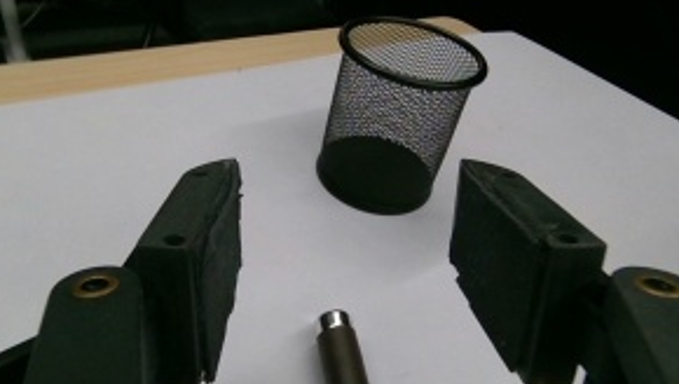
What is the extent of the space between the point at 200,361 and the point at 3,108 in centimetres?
35.0

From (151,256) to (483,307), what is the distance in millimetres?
62

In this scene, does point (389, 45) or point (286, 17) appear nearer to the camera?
point (389, 45)

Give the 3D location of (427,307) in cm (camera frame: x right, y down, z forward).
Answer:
(4.8, 6.4, 28.3)

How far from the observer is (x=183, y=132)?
36.5 cm

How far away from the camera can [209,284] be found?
81mm

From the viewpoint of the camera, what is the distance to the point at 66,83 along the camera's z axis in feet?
1.369

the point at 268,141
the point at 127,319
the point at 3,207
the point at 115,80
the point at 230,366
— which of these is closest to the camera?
the point at 127,319

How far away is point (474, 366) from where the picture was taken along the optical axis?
259 mm

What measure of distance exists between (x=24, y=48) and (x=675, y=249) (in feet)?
5.514

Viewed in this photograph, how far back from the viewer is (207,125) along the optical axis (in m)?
0.376

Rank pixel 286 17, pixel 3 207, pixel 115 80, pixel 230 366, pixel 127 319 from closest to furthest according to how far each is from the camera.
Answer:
pixel 127 319, pixel 230 366, pixel 3 207, pixel 115 80, pixel 286 17

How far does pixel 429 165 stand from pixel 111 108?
23.5 centimetres

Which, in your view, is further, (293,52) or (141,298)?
(293,52)

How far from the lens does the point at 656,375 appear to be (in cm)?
5.7

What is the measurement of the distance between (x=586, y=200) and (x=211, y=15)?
90.4 cm

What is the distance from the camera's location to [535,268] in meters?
0.079

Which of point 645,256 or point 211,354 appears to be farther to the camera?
point 645,256

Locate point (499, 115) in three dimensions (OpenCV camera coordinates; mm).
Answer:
(148, -70, 478)

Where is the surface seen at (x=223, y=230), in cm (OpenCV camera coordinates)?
(-2.1, 0.7, 9.1)

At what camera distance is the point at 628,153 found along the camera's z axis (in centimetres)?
47.1

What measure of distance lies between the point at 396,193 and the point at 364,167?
0.029 metres

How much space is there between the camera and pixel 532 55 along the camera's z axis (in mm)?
618
